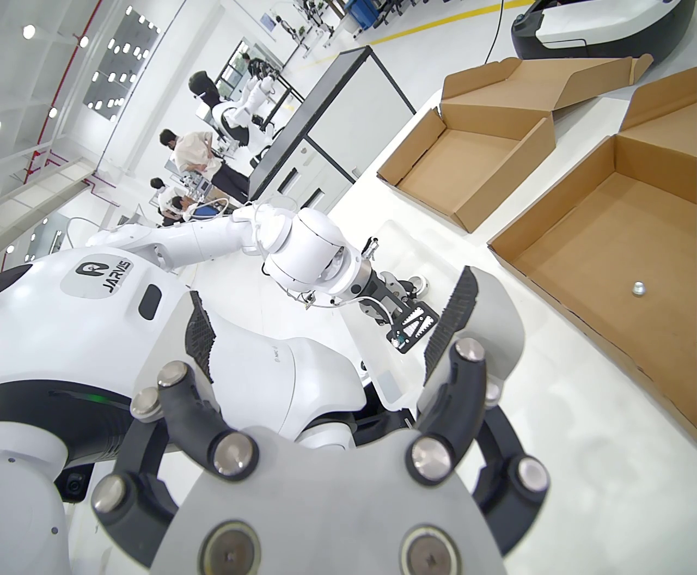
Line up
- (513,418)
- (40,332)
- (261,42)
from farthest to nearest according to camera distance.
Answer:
(261,42) → (513,418) → (40,332)

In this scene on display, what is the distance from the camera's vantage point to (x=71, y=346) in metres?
0.261

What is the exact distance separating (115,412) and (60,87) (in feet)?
22.848

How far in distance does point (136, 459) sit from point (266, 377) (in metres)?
0.415

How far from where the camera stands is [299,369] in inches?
19.94

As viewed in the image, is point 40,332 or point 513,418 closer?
point 40,332

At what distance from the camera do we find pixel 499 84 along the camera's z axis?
24.12 inches

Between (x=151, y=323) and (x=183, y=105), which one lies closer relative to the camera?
(x=151, y=323)

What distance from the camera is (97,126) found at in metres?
4.790

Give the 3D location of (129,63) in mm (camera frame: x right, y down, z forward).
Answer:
(-3651, -3888, 4367)

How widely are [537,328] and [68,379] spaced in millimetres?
553

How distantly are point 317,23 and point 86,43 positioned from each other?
12.950 ft

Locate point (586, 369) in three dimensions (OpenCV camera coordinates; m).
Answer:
(0.299, 0.106, 0.287)

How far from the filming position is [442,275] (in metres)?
0.489

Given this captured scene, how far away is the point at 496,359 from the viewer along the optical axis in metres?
0.080

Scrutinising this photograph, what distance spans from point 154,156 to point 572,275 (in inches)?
267.43

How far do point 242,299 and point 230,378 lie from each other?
10.192 feet

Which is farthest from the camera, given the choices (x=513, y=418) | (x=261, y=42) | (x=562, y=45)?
(x=261, y=42)

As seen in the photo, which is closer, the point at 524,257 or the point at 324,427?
the point at 524,257

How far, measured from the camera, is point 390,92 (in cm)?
96.1

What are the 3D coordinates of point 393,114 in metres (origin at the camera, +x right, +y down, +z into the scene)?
(0.228, -0.646, 0.998)

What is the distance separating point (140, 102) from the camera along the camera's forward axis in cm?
469.2

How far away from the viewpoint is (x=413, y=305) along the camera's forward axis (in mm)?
336
